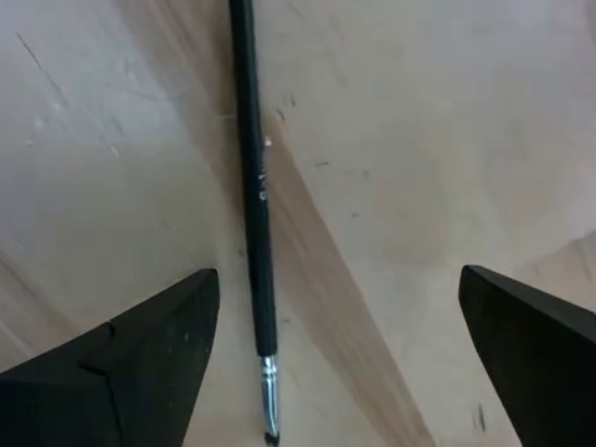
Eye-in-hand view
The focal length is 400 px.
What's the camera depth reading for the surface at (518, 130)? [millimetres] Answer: 104 millimeters
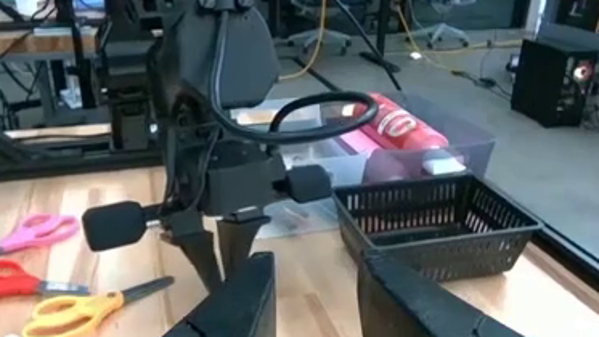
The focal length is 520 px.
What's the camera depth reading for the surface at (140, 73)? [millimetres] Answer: 599 millimeters
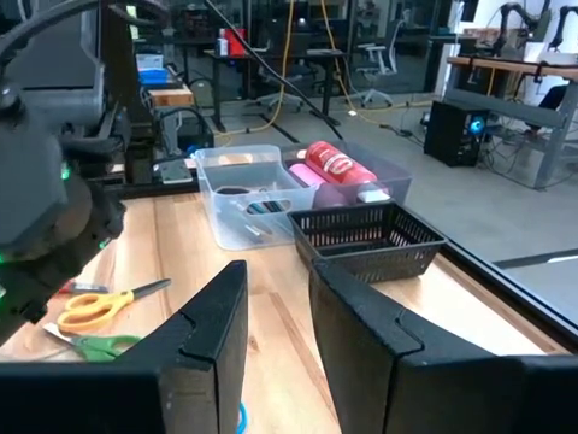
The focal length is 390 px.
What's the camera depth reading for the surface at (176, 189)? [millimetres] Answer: 658 millimeters
